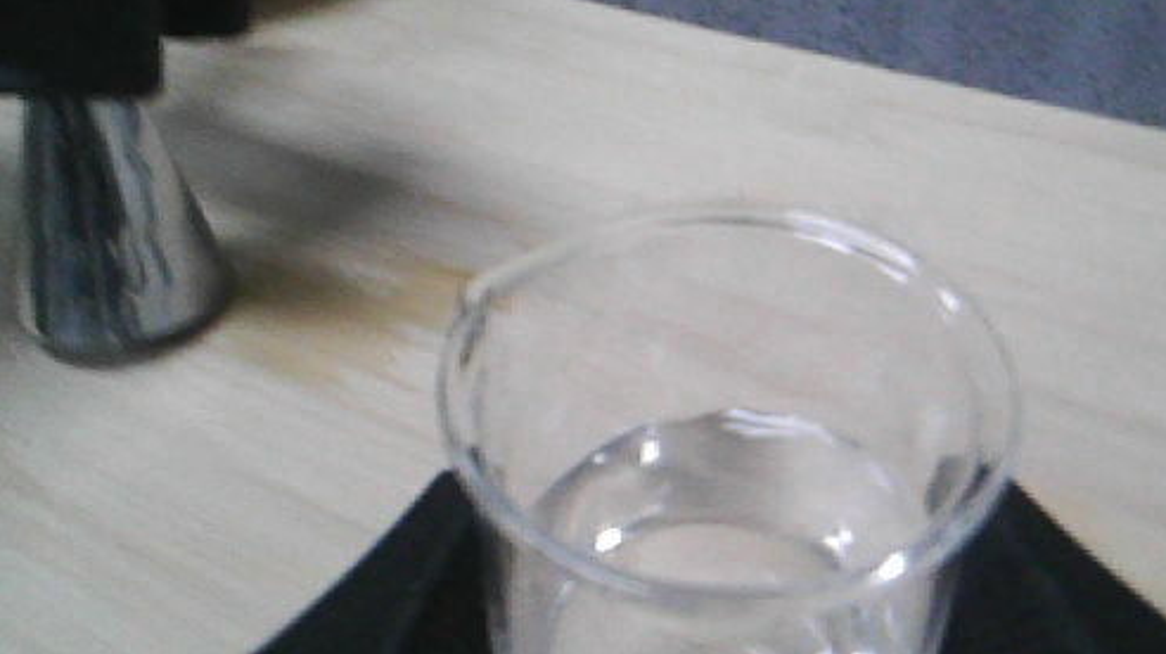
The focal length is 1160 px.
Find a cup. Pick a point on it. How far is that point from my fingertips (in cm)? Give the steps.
Where the fingertips would meet: pixel (734, 548), depth ≈ 11.7 cm
Cup: pixel (731, 422), depth ≈ 13.0 cm
Forward = object depth - fingertip depth = 13.0 - 11.7 = 1.3 cm
Right of the fingertips ≈ 0.0 cm
Down from the fingertips ≈ -1.0 cm
Straight-line distance = √(forward² + right² + down²) = √(1.3² + 0.0² + (-1.0)²) = 1.6 cm
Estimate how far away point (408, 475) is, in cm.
20.1
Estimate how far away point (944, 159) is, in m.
0.272
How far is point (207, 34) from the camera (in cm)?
22.4
